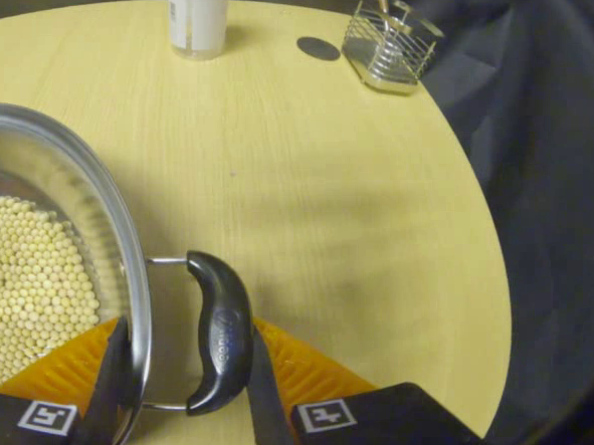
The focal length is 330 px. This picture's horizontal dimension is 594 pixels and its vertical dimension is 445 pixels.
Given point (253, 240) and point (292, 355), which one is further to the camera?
point (253, 240)

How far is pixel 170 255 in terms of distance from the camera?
0.667 ft

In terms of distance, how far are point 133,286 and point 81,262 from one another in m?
0.080

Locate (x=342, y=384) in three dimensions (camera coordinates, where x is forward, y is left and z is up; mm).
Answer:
(98, -20, -61)

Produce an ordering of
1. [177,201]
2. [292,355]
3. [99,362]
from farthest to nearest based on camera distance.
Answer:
[177,201] > [292,355] > [99,362]

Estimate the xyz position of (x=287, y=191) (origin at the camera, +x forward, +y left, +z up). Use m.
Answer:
(0.254, 0.007, 0.027)

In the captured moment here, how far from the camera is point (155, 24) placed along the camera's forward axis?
0.308 metres

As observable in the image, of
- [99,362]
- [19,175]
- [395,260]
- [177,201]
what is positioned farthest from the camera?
[395,260]

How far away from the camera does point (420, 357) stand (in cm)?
23.1

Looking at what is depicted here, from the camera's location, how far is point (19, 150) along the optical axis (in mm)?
127

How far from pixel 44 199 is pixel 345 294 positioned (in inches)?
8.74

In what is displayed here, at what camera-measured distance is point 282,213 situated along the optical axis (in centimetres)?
24.4

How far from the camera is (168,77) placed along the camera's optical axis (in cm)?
27.2

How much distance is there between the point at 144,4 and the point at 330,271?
464 mm

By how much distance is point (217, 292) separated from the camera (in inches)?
5.00

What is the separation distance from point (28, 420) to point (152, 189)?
20.1cm

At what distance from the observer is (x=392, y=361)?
222 millimetres

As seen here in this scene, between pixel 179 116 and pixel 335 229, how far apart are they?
0.172 metres

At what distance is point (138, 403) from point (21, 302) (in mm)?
120

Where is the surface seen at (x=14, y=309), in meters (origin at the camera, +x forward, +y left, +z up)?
(0.137, 0.167, -0.070)

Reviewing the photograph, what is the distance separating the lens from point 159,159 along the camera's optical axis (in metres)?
0.231

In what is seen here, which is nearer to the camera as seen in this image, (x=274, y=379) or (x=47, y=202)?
(x=274, y=379)
